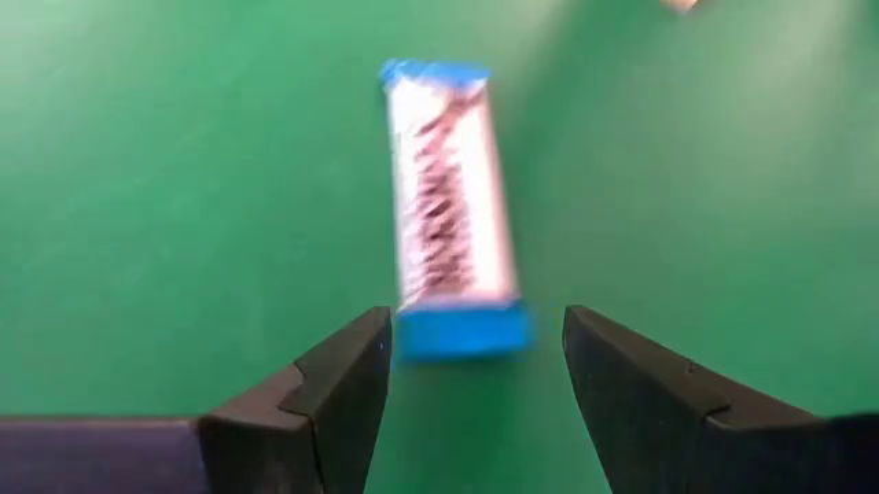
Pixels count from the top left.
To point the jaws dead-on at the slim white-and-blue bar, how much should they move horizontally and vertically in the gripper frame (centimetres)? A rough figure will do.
1 to the left and 2 up

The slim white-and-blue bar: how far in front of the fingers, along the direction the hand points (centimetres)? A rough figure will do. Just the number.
3

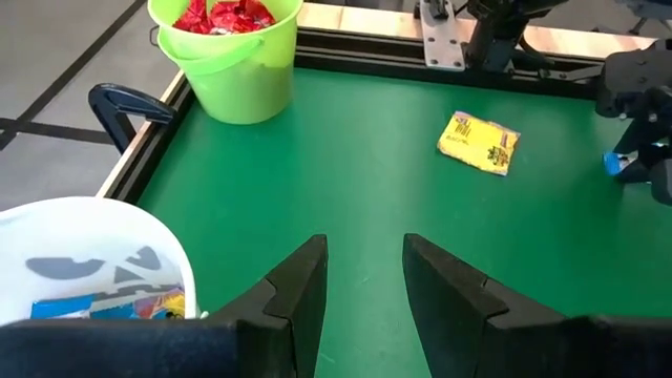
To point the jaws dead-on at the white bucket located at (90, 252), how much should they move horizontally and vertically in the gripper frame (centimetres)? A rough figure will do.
17 to the left and 5 down

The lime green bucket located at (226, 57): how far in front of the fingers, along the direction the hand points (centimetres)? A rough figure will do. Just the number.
23

